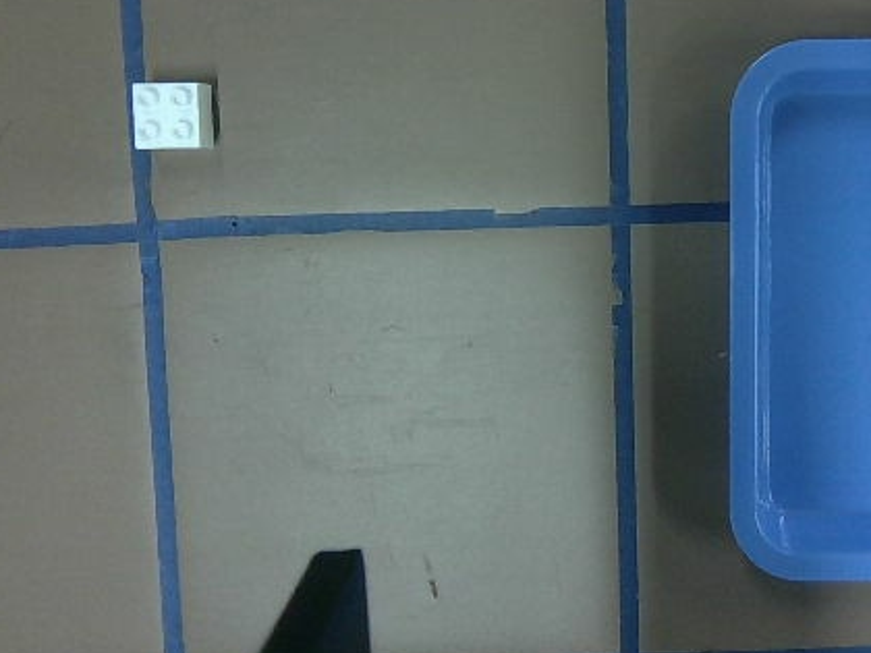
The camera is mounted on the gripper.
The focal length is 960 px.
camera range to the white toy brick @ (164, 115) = 47.1 centimetres
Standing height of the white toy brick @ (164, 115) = 1.7 centimetres
